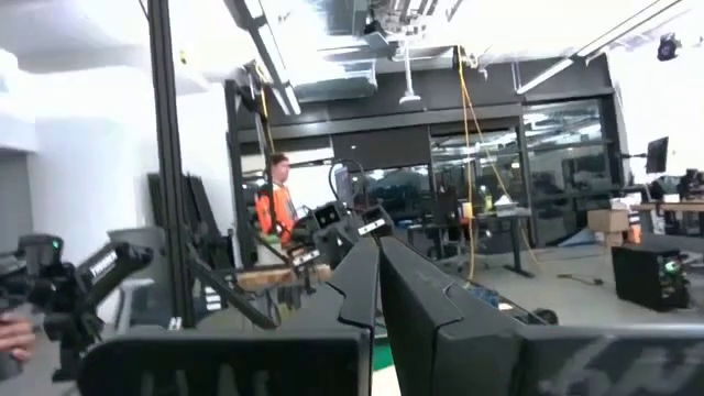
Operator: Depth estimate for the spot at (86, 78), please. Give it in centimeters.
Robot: 323.7 centimeters
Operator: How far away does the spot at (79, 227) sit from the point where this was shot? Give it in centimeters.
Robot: 326.2 centimeters
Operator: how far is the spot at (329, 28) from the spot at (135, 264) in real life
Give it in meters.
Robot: 2.666 meters
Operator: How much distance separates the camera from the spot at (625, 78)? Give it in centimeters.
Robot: 446.0 centimeters
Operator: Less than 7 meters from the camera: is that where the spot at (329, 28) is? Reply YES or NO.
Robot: YES
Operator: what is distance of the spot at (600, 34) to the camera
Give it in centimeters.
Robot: 398.3 centimeters
